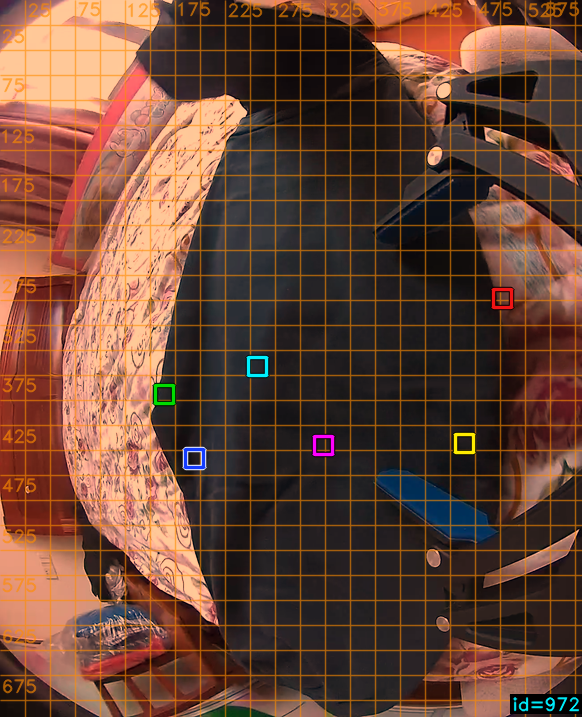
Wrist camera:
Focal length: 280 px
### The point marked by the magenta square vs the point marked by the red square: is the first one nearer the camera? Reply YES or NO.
NO.

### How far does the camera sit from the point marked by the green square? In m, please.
About 0.222 m.

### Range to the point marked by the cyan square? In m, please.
About 0.171 m.

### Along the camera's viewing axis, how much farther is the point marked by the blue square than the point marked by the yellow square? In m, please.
About 0.117 m.

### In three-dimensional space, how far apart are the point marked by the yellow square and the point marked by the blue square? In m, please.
About 0.200 m.

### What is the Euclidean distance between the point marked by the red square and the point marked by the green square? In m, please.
About 0.249 m.

